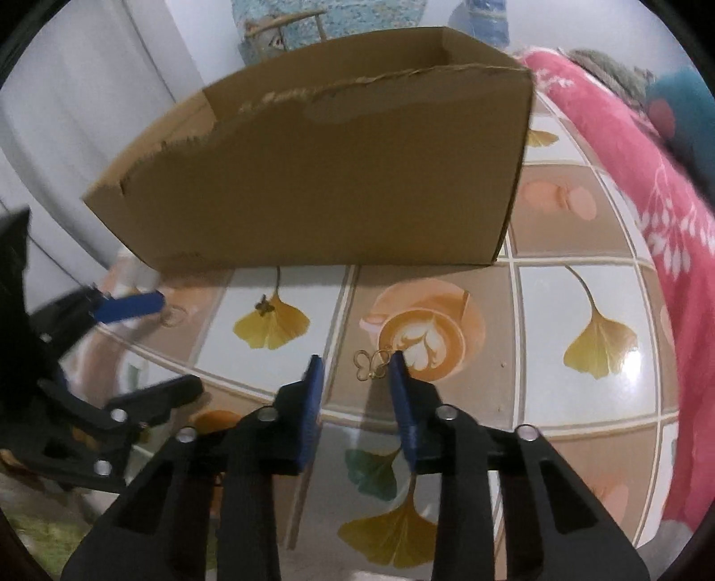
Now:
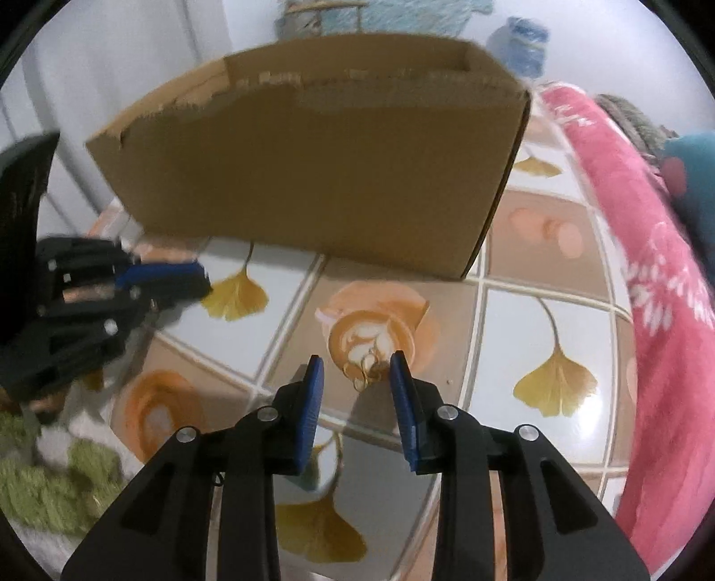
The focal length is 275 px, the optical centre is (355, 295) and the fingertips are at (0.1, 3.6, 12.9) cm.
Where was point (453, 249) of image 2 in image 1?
[479, 235]
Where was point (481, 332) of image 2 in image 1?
[521, 310]
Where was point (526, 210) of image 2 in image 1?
[535, 183]
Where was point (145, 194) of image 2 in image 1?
[156, 238]
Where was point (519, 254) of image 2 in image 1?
[540, 227]
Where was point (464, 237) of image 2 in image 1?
[489, 222]
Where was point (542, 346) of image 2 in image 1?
[580, 312]
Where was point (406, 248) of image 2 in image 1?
[435, 244]
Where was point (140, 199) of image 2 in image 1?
[151, 244]
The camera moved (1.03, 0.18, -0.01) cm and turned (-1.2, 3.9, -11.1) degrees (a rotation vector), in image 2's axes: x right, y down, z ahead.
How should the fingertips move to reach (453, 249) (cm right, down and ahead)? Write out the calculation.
Same point in image 1: (479, 235)
Lens distortion: too large to triangulate
Depth by eye ≈ 12.3 cm
Right of the camera ≈ 4.6 cm
Down from the camera ≈ -2.2 cm
From the fingertips = (right, down, depth) - fingertips = (4.6, -2.2, 12.3) - (0.1, 3.6, 12.9) = (4.5, -5.8, -0.6) cm
If I closed now, would that point be between the fingertips? no
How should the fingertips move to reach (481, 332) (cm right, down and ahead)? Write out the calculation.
Same point in image 1: (521, 310)
Lens distortion: too large to triangulate
Depth by eye ≈ 12.5 cm
Right of the camera ≈ 6.2 cm
Down from the camera ≈ 1.8 cm
From the fingertips = (right, down, depth) - fingertips = (6.2, 1.8, 12.5) - (0.1, 3.6, 12.9) = (6.1, -1.8, -0.4) cm
If I closed now, would that point be between the fingertips? no
